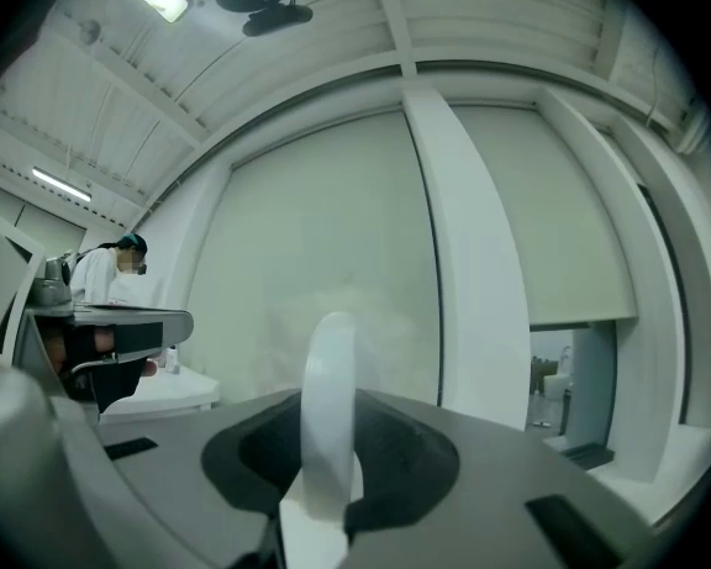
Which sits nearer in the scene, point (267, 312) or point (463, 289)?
point (463, 289)

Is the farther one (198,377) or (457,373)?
(198,377)

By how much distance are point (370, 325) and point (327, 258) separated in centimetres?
34.6

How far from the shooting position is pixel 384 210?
80.4 cm

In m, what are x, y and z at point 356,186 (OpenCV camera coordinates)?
(0.008, -0.493, 0.894)

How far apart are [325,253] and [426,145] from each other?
2.059 feet

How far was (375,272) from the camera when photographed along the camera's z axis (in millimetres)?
729

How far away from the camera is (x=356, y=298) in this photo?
0.719 metres

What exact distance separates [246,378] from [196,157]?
7.103 ft

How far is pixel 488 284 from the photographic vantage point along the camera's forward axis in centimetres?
44.3

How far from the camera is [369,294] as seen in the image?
2.328ft

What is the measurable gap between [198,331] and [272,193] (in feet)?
3.347

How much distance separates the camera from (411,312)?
2.119 ft

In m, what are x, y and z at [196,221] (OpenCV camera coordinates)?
(-1.229, -0.519, 1.148)

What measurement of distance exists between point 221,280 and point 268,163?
0.980 meters

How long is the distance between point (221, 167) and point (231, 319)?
4.841 ft

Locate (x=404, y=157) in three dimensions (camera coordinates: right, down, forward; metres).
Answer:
(0.260, -0.662, 0.872)

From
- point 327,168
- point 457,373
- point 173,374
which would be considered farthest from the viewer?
point 327,168

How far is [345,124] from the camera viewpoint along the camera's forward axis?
3.718 feet

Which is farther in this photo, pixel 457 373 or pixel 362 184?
pixel 362 184

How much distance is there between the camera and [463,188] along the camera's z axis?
0.550 metres

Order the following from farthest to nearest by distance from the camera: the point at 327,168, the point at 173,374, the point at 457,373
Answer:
the point at 327,168 > the point at 173,374 > the point at 457,373

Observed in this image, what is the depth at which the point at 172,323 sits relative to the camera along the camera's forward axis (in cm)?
11.5
